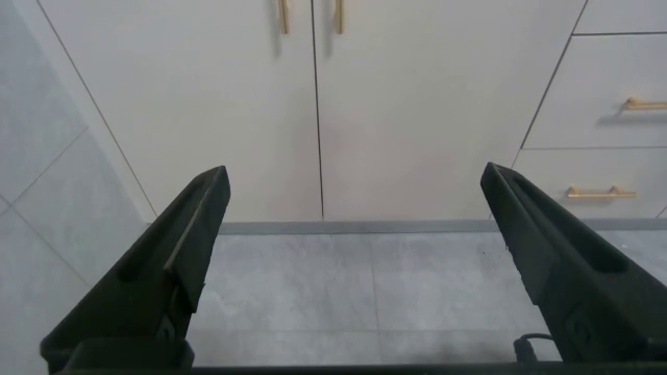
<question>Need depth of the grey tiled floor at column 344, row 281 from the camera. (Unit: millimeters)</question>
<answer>876 millimeters.</answer>
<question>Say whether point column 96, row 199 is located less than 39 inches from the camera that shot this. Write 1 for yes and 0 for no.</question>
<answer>1</answer>
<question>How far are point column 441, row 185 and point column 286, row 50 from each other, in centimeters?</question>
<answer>Straight line: 46.0 centimeters.</answer>
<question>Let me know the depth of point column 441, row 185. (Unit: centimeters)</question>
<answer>I'd say 79.1 centimeters.</answer>
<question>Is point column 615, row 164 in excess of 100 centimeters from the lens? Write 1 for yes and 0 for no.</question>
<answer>0</answer>
